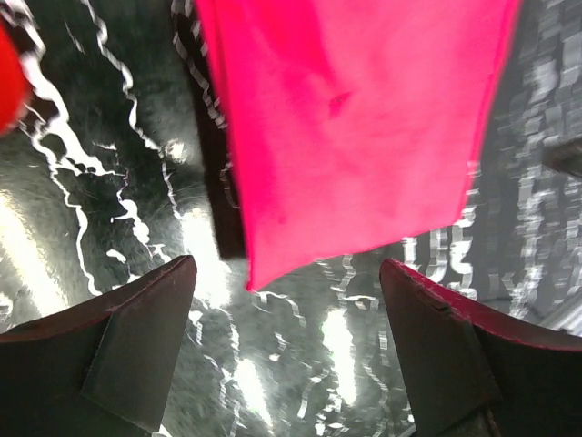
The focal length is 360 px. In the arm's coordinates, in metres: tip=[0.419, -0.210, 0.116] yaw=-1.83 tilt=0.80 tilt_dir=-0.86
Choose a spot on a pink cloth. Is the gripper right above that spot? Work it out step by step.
Pink cloth: pixel (356, 102)
Where the gripper would land: (212, 219)
Error right in the picture: about 0.089 m
Error up in the picture: about 0.076 m
Picture right, in the arm's axes = (cos(yaw), sin(yaw)) = (cos(-1.83), sin(-1.83)) = (-0.256, -0.967)
Picture up, in the arm's axes = (-sin(yaw), cos(yaw)) = (0.967, -0.256)
Move = error right * picture right + error up * picture up = 0.089 * (-0.256, -0.967) + 0.076 * (0.967, -0.256) = (0.051, -0.106) m
Target = tip + move = (0.419, -0.210) + (0.051, -0.106) = (0.470, -0.316) m
Length of the move = sqrt(0.051^2 + (-0.106)^2) = 0.118 m
Lined up (within 0.02 m)? 0.118 >= 0.02, so no
